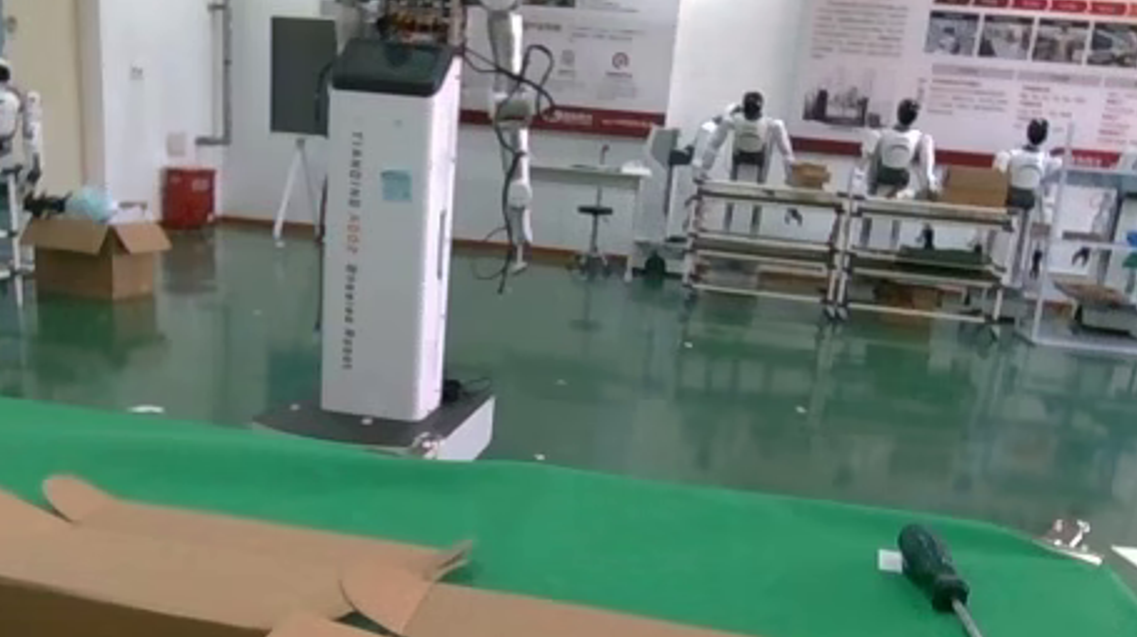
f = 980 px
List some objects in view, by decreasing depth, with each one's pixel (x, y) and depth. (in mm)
1. red box: [188, 201]; 6866 mm
2. brown cardboard box: [803, 173]; 6291 mm
3. white robot: [753, 136]; 6256 mm
4. white robot: [898, 161]; 6223 mm
5. brown cardboard box: [963, 186]; 6126 mm
6. white robot: [1028, 168]; 5938 mm
7. brown cardboard box: [73, 258]; 5151 mm

